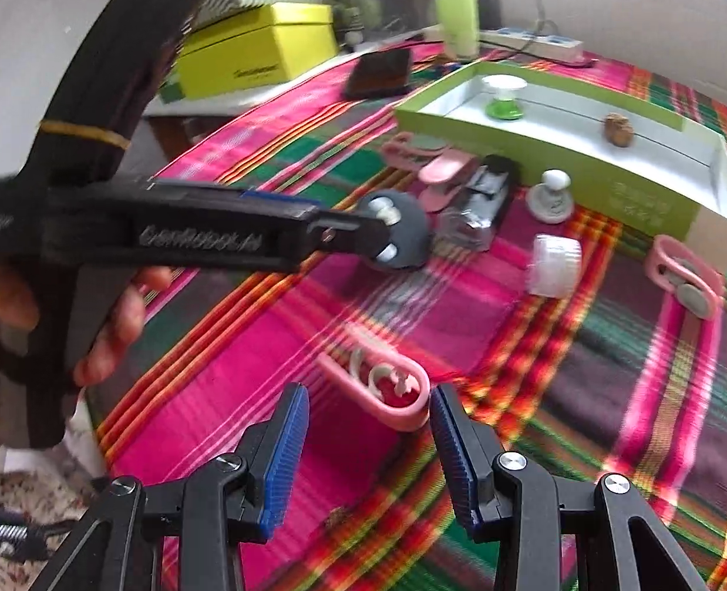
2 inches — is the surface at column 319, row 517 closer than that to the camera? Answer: Nope.
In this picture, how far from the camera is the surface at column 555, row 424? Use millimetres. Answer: Looks like 116 millimetres.
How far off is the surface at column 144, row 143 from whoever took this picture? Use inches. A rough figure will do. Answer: Depth: 35 inches.
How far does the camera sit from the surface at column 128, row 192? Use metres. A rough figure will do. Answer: It's roughly 0.08 metres from the lens.
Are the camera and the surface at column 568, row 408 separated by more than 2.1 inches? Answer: Yep.
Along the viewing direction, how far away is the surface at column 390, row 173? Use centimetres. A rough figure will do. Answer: Estimated at 24 centimetres.
